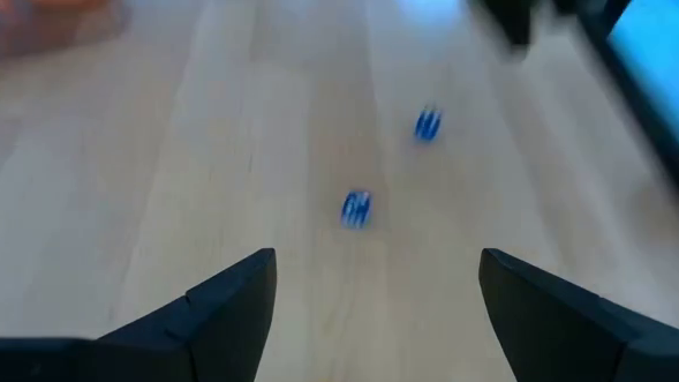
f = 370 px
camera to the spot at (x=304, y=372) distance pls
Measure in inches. Approx. 7.5 inches
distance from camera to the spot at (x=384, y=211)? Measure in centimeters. Approx. 24.8 centimeters
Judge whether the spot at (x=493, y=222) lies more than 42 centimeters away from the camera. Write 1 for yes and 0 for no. 0
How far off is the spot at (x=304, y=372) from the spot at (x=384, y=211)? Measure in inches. Approx. 4.3 inches
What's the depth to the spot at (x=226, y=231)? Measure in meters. Approx. 0.229 meters
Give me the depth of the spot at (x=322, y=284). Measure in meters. Approx. 0.217 meters
